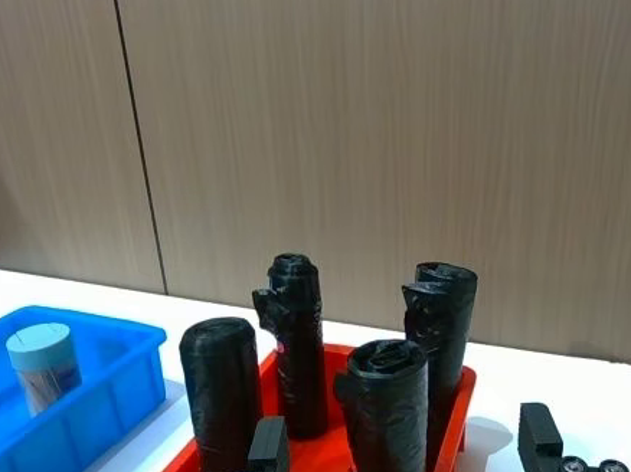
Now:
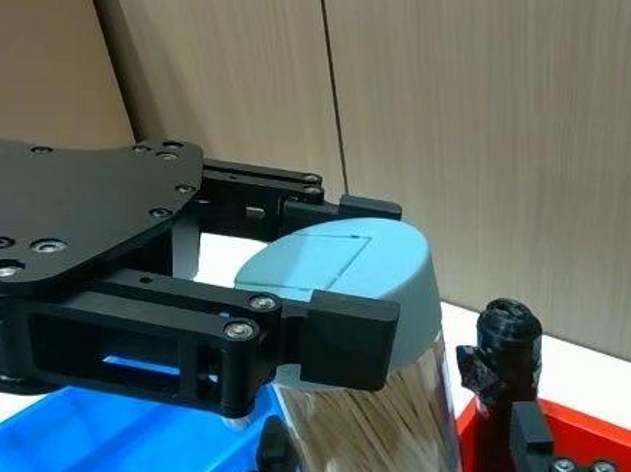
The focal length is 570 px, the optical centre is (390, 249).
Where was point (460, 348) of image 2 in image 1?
[255, 293]
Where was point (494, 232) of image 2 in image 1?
[288, 236]
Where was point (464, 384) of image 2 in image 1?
[262, 325]
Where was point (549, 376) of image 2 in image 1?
hidden
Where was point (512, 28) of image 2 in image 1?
[288, 65]
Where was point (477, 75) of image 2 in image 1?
[264, 103]
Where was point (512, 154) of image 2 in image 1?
[296, 167]
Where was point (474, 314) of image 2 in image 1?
hidden
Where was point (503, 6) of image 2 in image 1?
[280, 48]
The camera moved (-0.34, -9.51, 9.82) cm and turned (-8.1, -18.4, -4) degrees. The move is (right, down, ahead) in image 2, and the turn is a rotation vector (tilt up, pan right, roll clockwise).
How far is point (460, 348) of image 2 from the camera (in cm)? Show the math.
Match in image 1: (255, 293)
Lens distortion: small
With the camera's turn undone = (255, 293) rotated by (8.1, 18.4, 4) degrees = (441, 209)
Shift in y = 209 - 348 = -139 px
Pixels from centre = 209 - 249 = -40 px
Depth = (focal length × move down - pixels from centre × move ahead) / shift = (570 × (-9.51) - (-40) × 9.82) / (-139) = (-5420.7 - (-392.8)) / (-139) = -5027.9 / (-139) = 36.2 cm
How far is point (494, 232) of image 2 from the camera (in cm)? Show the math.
Match in image 1: (288, 236)
Lens distortion: small
With the camera's turn undone = (288, 236) rotated by (8.1, 18.4, 4) degrees = (477, 153)
Shift in y = 153 - 232 = -79 px
Pixels from centre = 153 - 249 = -96 px
Depth = (focal length × move down - pixels from centre × move ahead) / shift = (570 × (-9.51) - (-96) × 9.82) / (-79) = (-5420.7 - (-942.72)) / (-79) = -4477.98 / (-79) = 56.7 cm
